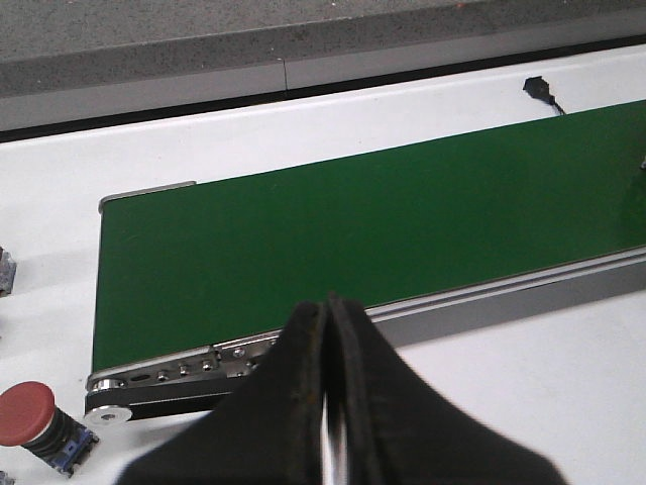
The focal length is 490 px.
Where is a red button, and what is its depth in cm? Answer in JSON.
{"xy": [27, 406], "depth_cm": 29.8}
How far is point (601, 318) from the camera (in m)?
0.399
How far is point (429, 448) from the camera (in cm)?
6.2
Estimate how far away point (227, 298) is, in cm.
34.6
